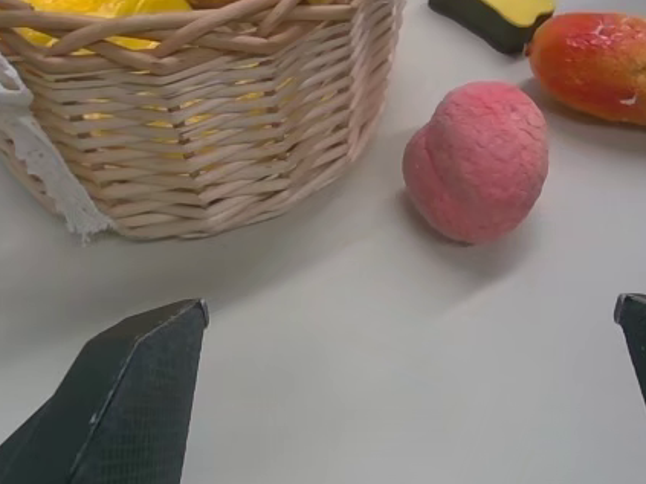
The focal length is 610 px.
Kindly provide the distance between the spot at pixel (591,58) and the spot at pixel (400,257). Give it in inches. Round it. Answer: About 5 inches.
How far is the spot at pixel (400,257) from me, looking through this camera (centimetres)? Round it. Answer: About 27 centimetres.
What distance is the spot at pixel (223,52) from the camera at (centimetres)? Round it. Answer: About 19 centimetres.
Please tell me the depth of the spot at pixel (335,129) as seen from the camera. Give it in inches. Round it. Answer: About 10 inches.
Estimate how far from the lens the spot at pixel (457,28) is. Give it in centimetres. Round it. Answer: About 37 centimetres.
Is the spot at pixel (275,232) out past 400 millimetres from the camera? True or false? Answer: False.
